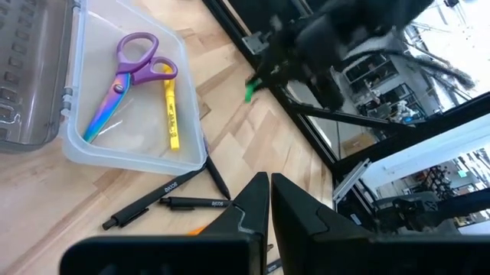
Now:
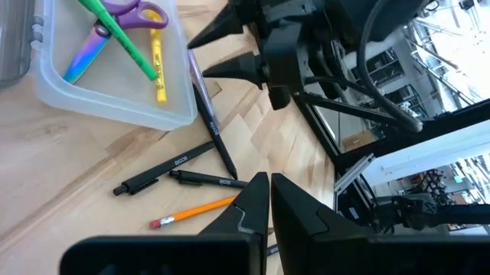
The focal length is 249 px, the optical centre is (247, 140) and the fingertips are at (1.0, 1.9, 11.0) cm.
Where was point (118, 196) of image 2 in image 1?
[108, 230]
